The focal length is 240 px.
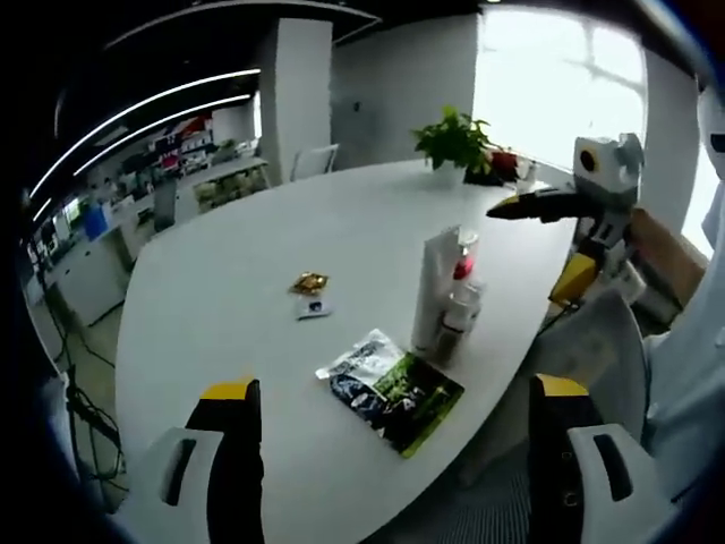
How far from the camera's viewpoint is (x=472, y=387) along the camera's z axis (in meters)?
0.28

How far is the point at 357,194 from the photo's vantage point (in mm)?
875

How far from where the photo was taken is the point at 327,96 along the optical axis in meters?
2.10

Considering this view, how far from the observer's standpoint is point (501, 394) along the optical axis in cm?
26.3

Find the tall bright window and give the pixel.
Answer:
[561,85]

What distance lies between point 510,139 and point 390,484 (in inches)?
97.65

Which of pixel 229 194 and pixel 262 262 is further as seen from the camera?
pixel 229 194

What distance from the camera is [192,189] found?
58.67 inches

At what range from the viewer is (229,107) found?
11.733 ft

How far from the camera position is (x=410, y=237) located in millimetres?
596

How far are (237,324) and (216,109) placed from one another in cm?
610.7

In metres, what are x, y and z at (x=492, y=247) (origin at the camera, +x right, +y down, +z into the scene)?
(0.274, -0.078, 0.570)

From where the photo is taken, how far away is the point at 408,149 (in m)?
2.43

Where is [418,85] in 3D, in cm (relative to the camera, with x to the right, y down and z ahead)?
(35.6, -205.9, 194.1)

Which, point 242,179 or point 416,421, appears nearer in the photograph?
point 416,421

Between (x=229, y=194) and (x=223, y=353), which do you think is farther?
(x=229, y=194)

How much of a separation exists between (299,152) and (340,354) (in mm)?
1063

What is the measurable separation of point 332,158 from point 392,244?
1.12m
